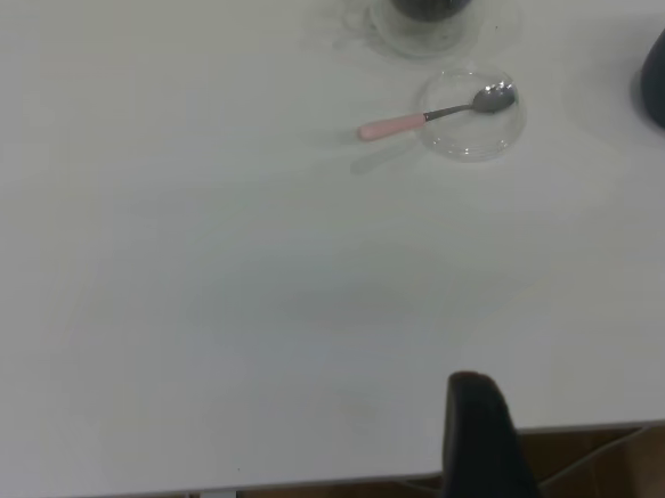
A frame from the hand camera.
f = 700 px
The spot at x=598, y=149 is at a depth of 54.9 centimeters.
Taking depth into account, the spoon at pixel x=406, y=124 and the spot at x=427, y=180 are 4.9 centimeters apart.
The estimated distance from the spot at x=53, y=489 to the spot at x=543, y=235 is 38.0 centimeters.
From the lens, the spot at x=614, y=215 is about 52.4 centimeters away.
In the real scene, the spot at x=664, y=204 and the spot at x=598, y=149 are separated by 6.5 centimeters, point to point.
